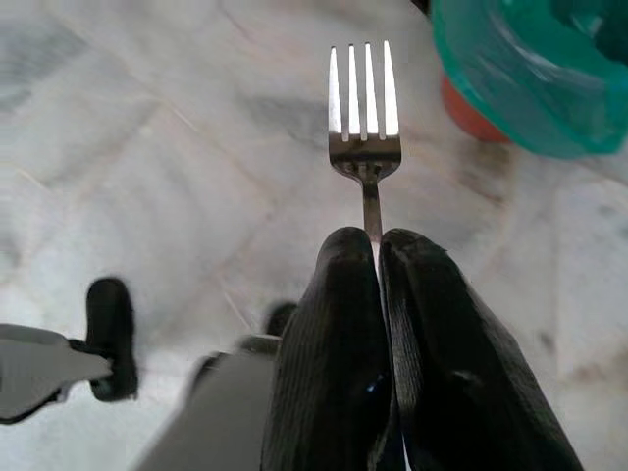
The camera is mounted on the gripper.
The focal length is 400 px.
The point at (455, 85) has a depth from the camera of forty-nine centimetres.
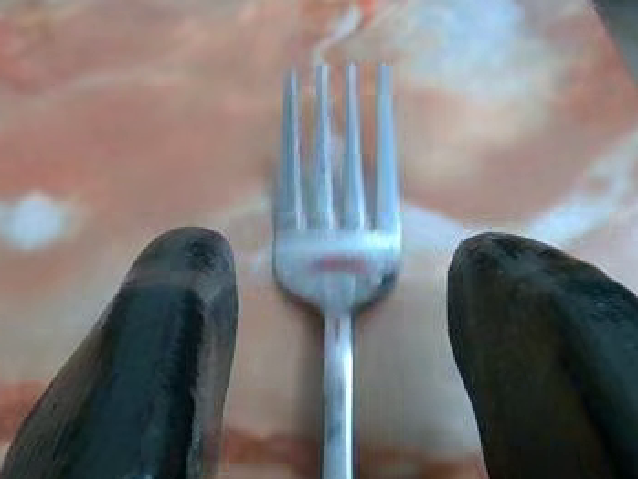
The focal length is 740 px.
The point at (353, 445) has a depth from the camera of eleven centimetres.
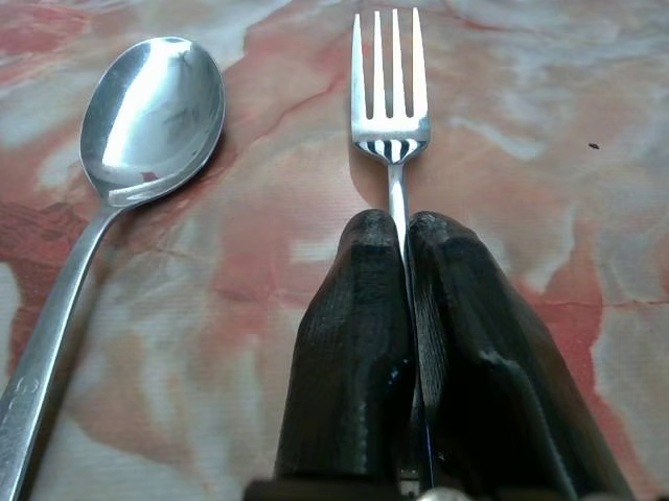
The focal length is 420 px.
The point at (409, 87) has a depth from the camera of fifteen centimetres.
